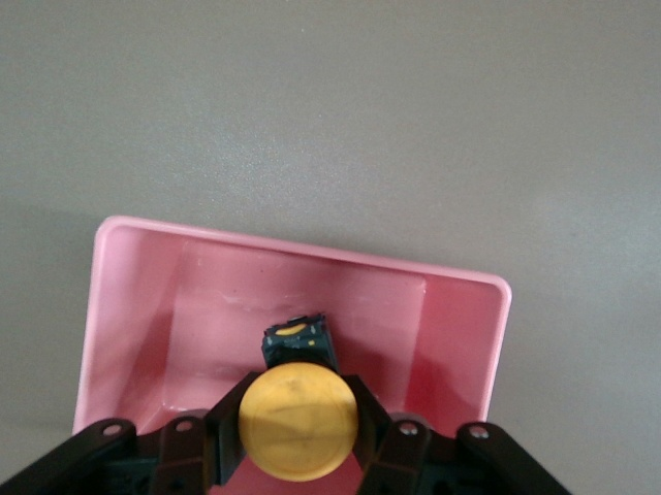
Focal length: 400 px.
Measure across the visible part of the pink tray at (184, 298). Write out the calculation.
Actual size ≈ 14.8 cm
Edges: (87, 322), (495, 369)
Apparent size = sqrt((495 - 87)^2 + (369 - 322)^2) = 411 px
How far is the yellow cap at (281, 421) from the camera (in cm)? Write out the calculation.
Actual size ≈ 3.8 cm
Edges: (239, 421), (357, 421)
Apparent size = 357 - 239 = 118 px
Depth = focal length * actual size / apparent size = 400 * 3.8 / 118 = 12.9 cm
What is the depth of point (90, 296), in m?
0.128
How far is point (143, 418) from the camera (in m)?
0.185
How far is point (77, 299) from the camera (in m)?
0.199
